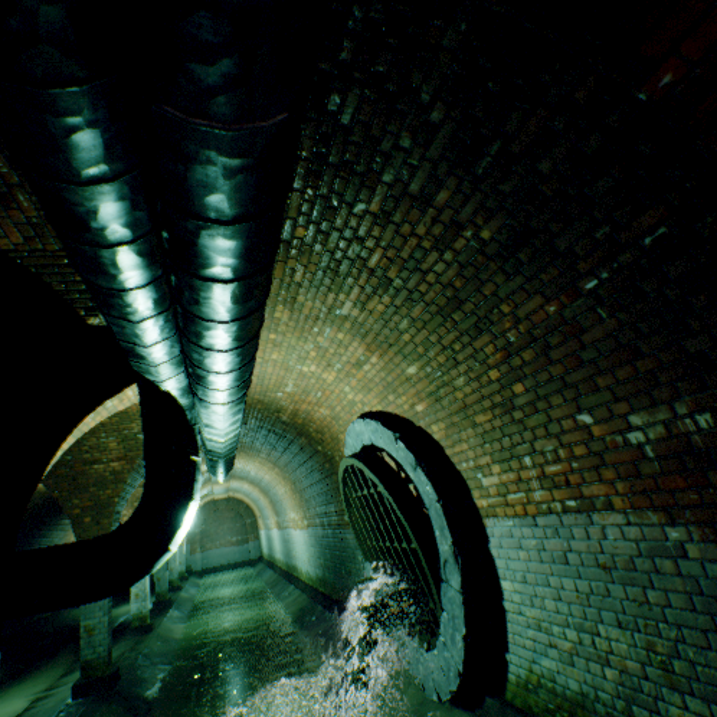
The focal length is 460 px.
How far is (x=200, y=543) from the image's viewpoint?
103 feet

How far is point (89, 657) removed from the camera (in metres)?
7.97

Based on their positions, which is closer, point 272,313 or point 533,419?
point 533,419

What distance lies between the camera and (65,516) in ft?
62.1

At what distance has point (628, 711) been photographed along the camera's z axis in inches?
127

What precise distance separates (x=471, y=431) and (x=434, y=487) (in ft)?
2.76

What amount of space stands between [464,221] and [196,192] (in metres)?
1.91

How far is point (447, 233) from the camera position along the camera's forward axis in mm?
3227

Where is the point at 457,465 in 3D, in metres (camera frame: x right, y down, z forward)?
(1.02, 1.11, 4.92)

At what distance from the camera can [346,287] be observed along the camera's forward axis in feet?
14.1

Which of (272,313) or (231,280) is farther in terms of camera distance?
(272,313)

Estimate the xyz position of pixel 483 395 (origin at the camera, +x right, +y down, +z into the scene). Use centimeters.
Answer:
(109, 31, 414)

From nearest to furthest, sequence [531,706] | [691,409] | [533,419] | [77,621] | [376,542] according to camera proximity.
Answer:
[691,409] → [533,419] → [531,706] → [376,542] → [77,621]

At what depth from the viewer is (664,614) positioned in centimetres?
288

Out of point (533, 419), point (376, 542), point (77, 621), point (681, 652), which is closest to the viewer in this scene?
point (681, 652)

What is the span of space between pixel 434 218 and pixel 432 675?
515 centimetres

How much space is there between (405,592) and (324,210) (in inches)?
200

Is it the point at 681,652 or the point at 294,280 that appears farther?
the point at 294,280

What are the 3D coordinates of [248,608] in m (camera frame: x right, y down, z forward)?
(-3.92, 8.80, 16.37)

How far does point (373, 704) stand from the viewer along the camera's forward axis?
6.25 m

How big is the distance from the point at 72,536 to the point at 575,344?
25.3 meters

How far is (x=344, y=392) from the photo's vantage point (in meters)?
6.49

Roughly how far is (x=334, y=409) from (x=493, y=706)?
4040mm
